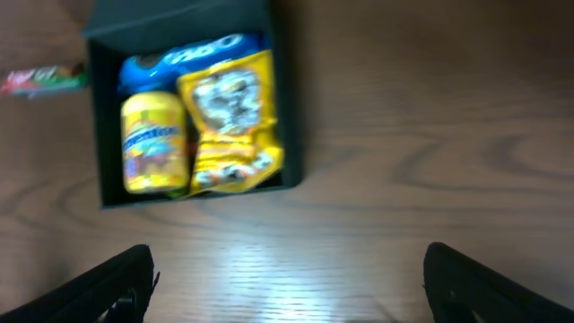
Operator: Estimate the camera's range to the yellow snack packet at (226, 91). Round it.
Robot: 29 centimetres
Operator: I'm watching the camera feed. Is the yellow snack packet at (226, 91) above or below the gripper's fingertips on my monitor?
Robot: above
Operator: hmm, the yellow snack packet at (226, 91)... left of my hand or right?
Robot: left
